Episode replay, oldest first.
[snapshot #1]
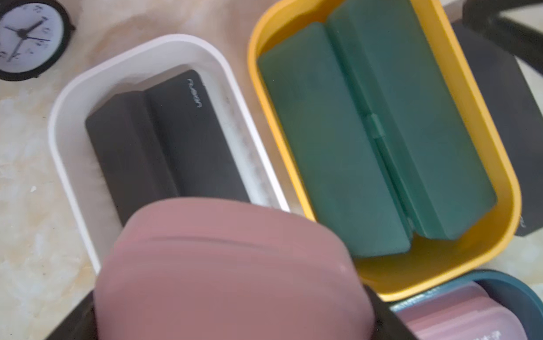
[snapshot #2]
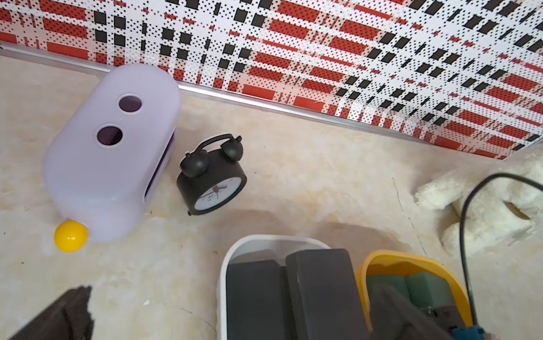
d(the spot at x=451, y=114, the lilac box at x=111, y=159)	711 mm.
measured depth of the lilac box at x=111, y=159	281 mm.
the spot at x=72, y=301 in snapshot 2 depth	86 mm.
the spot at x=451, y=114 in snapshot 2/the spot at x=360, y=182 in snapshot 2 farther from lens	The spot at x=451, y=114 in snapshot 2.
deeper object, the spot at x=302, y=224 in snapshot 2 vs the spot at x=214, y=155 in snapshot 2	The spot at x=302, y=224 in snapshot 2.
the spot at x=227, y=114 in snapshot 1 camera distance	295 mm.
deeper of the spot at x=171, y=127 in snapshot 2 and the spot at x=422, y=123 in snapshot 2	The spot at x=422, y=123 in snapshot 2.
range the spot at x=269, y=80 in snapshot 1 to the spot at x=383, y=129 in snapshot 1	105 mm.
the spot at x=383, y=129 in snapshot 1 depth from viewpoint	253 mm.
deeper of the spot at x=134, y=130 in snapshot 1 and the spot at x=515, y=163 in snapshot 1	The spot at x=515, y=163 in snapshot 1.
